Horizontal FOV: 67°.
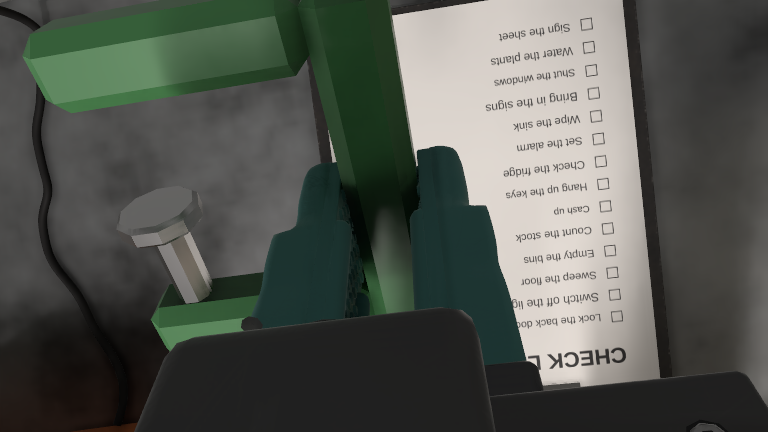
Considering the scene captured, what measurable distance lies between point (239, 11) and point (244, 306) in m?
0.08

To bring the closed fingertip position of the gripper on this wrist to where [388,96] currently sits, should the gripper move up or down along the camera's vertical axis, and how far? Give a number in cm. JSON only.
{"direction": "up", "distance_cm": 2.1}

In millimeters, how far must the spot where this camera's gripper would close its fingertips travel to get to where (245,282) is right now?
48

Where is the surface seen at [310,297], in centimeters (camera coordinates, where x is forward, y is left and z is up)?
(10.9, 1.4, -1.5)

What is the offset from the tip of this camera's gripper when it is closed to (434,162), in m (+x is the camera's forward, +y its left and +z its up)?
(-0.018, -0.011, 0.008)

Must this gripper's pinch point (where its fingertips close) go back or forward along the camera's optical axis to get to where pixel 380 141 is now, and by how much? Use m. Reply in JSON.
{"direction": "back", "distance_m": 0.029}

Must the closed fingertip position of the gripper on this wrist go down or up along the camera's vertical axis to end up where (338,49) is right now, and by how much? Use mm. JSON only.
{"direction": "up", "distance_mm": 29}

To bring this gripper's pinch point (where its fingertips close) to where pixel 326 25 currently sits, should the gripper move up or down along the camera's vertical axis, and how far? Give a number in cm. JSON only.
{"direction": "up", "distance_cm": 3.3}

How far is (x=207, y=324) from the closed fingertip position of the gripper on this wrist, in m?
0.06

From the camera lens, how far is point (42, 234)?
1.450 feet

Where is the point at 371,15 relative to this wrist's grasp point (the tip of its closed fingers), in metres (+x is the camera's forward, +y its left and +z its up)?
(-0.044, 0.004, 0.035)

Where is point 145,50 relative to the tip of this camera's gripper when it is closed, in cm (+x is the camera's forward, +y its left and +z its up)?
(-4.0, 5.0, 2.9)

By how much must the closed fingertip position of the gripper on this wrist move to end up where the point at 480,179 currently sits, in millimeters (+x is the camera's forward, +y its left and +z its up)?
(249, -66, 21)

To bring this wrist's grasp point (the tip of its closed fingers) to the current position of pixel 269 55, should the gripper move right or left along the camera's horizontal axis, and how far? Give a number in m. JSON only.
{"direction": "left", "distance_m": 0.025}

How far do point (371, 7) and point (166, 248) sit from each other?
83 mm

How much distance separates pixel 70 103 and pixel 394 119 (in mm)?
70

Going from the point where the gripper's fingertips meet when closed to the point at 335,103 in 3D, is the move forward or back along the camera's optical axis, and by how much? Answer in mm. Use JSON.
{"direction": "back", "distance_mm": 34}

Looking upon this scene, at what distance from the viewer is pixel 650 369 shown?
1.333 ft

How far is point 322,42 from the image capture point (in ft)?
0.38

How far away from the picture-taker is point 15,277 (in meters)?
0.45
